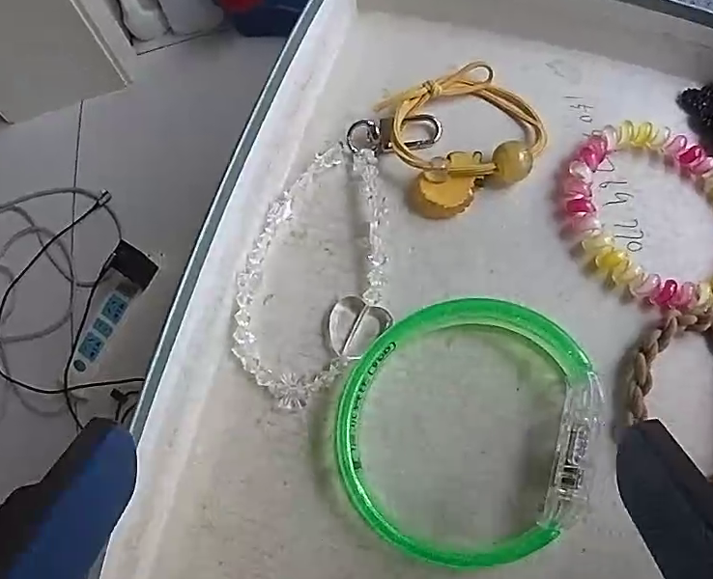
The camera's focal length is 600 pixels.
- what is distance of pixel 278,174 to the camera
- 204 mm
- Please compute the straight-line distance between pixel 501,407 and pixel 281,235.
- 91 mm
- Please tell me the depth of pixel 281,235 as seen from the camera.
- 200 mm
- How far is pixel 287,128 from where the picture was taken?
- 202 mm
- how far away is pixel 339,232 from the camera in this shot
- 197 mm
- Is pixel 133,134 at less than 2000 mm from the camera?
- Yes
